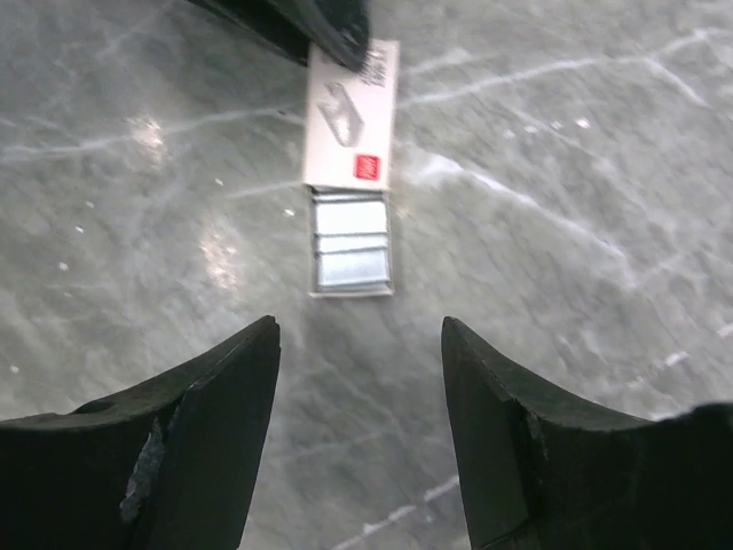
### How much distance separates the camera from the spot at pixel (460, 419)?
11.3 centimetres.

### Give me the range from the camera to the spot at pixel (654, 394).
17.9 centimetres.

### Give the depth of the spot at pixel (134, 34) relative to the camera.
17.0 centimetres.

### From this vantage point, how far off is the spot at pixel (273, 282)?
17.4 centimetres.

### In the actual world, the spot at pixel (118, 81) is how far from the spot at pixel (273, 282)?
9.7 centimetres.

